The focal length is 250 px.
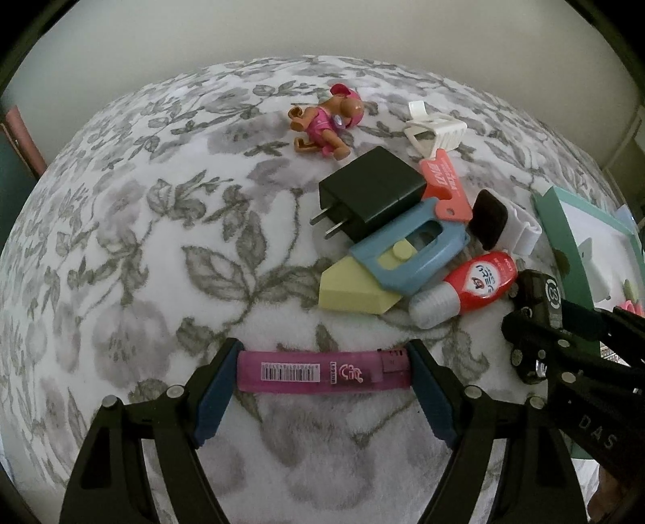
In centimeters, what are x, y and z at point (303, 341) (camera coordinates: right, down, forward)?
(-0.9, 3.2, 11.9)

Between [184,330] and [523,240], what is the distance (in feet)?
0.658

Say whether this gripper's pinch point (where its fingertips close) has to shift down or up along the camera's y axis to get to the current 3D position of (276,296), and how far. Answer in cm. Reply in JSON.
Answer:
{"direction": "up", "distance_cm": 2.5}

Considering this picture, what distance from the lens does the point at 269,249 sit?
0.140 m

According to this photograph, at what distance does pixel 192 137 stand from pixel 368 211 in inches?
8.02

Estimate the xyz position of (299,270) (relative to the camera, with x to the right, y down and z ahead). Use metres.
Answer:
(-0.012, -0.003, 0.135)

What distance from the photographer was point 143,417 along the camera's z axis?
0.189 ft

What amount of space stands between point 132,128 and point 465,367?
0.455 metres

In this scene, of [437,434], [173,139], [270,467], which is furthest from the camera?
[173,139]

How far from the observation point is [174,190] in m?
0.163

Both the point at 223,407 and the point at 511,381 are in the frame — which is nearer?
the point at 223,407

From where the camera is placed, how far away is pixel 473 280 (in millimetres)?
112

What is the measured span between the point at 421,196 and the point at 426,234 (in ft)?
0.078

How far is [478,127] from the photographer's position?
206mm

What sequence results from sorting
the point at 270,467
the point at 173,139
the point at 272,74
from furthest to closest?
the point at 272,74, the point at 173,139, the point at 270,467

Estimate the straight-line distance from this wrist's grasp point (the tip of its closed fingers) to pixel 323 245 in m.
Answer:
0.054

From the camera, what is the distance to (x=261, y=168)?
16.9 centimetres

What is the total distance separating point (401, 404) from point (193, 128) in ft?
0.982

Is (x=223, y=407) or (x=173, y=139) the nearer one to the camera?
(x=223, y=407)

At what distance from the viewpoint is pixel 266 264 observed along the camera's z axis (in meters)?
0.136

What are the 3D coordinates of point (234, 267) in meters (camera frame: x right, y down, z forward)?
(-0.050, -0.005, 0.135)

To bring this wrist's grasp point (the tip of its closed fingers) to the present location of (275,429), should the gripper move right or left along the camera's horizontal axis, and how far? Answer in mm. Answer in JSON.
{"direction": "left", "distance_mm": 22}

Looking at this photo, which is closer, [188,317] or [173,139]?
[188,317]

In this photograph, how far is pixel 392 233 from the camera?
4.99 inches

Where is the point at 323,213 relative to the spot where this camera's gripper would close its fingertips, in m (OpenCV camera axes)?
(0.002, -0.071, 0.007)

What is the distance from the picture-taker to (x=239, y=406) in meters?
0.105

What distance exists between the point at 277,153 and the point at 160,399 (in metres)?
0.181
